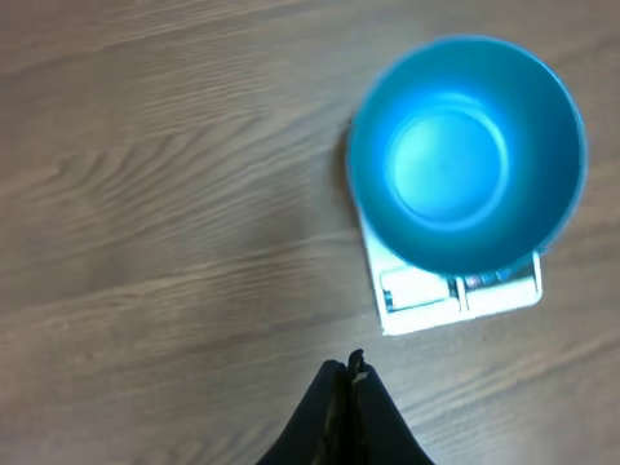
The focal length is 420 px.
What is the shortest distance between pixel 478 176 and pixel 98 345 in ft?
1.238

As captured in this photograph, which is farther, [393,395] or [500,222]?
[393,395]

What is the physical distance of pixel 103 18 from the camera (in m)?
0.390

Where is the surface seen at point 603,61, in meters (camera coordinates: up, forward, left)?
(0.162, 0.368, -0.278)

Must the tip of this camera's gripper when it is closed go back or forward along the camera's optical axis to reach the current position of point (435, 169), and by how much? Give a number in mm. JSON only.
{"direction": "forward", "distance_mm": 259}

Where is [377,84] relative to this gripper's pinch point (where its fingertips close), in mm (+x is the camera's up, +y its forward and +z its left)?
(134, 185, -37)

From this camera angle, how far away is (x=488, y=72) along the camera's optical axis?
1.002 ft

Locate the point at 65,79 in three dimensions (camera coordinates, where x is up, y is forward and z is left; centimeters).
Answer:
(13.6, 39.5, 21.6)

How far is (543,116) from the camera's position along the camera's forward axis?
0.984 feet

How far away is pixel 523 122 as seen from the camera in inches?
12.56

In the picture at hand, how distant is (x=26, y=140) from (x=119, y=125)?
83 mm

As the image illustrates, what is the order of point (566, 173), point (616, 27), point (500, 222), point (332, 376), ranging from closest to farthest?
point (332, 376) < point (566, 173) < point (500, 222) < point (616, 27)

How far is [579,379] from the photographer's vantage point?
1.276 feet

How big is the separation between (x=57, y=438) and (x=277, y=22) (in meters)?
0.436

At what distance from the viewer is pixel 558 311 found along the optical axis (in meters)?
0.385

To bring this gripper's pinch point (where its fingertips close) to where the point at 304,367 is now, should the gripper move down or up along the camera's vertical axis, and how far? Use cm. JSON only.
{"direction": "down", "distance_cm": 9.4}

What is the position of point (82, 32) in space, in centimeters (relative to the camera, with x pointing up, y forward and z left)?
(17.7, 39.2, 20.1)

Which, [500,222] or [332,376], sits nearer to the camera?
[332,376]

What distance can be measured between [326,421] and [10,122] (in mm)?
446

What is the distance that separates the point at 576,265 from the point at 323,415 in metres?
0.405

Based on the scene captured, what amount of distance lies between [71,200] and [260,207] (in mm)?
169

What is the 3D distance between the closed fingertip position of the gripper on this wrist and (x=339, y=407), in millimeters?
19

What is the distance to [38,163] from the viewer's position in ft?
1.312

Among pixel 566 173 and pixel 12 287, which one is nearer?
pixel 566 173

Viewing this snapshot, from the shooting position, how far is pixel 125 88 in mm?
393

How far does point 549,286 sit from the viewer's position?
384 millimetres

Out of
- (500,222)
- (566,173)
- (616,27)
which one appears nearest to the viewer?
(566,173)
